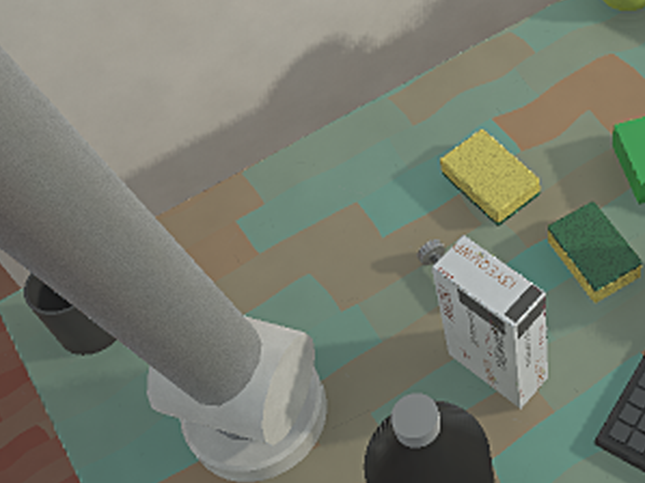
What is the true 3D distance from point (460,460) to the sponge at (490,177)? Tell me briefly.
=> Between point (460,460) and the sponge at (490,177), the distance is 457 mm.
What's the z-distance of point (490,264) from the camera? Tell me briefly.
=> Relative to the camera, point (490,264) sits at a depth of 911 mm.
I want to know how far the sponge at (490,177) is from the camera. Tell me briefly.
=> In this image, the depth of the sponge at (490,177) is roughly 1126 mm.
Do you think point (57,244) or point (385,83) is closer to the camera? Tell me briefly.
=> Of the two, point (57,244) and point (385,83), the one nearest the camera is point (57,244).
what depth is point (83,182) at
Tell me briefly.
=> Looking through the camera, point (83,182) is about 636 mm away.
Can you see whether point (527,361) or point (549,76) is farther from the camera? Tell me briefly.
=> Between point (527,361) and point (549,76), the greater distance from the camera belongs to point (549,76).
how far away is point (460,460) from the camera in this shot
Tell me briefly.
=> Seen from the camera, point (460,460) lies at a depth of 730 mm.
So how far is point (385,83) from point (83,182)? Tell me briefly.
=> In the real scene, point (385,83) and point (83,182) are separated by 1024 mm, point to point.
